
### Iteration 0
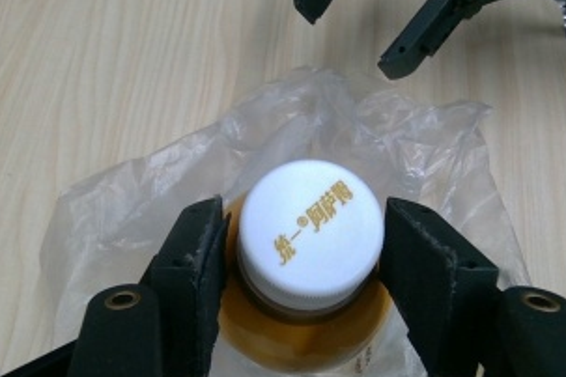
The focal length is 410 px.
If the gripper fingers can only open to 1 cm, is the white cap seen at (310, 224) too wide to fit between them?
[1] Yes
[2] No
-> [1] Yes

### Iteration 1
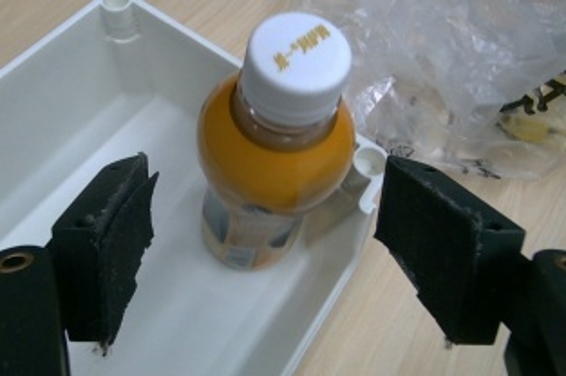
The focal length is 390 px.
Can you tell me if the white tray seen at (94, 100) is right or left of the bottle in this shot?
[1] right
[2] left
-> [2] left
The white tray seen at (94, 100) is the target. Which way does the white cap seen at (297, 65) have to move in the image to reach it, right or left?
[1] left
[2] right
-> [1] left
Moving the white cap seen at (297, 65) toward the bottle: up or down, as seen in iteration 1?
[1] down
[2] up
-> [1] down
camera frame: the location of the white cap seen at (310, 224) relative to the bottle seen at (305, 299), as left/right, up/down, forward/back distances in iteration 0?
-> 0.1 cm to the right, then 1.4 cm up, then 0.2 cm forward
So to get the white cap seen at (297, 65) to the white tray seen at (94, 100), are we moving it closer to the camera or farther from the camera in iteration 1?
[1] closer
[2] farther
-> [2] farther
